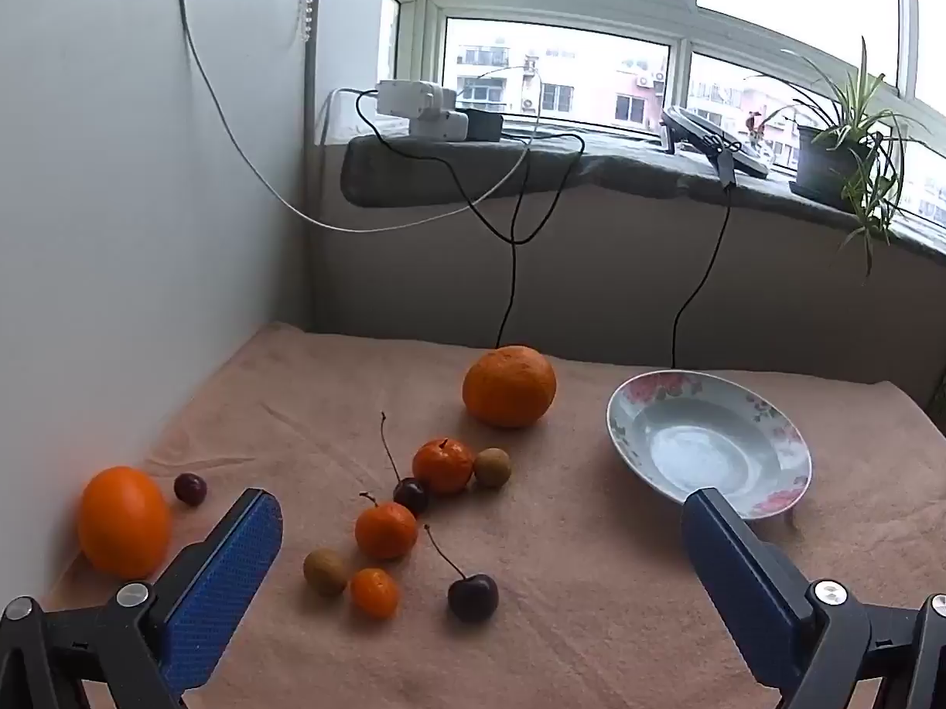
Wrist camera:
Find the distance between the smooth orange @ (442, 463) and the camera.
1: 57 cm
2: 31 cm
3: 16 cm
2
How far should the jaws open to grab the smooth orange @ (442, 463)?
1: 4 cm
2: 2 cm
3: 7 cm
1
between the flowered bowl and the small orange fruit @ (373, 589) which is further from camera
1: the flowered bowl
2: the small orange fruit
1
